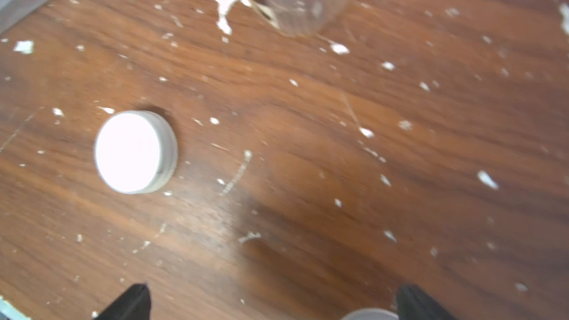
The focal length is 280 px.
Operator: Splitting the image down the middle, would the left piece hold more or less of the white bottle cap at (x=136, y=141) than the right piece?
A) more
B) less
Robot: A
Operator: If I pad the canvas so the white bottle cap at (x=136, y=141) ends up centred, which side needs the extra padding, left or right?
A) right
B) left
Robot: B
